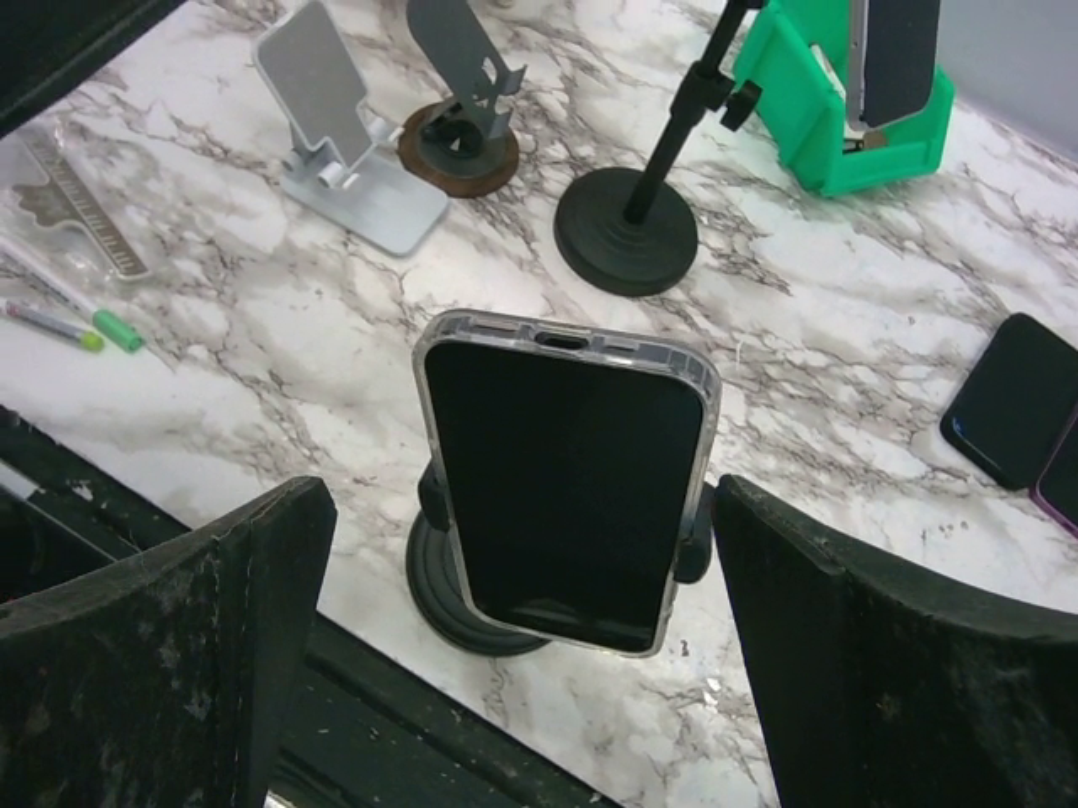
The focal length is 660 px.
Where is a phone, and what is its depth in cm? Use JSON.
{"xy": [570, 433], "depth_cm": 16.9}
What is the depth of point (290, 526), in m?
0.126
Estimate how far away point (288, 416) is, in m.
0.413
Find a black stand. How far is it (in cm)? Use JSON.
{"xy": [630, 248], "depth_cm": 48.5}
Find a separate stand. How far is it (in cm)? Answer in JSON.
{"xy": [339, 175], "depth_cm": 43.3}
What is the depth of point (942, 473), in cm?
47.7
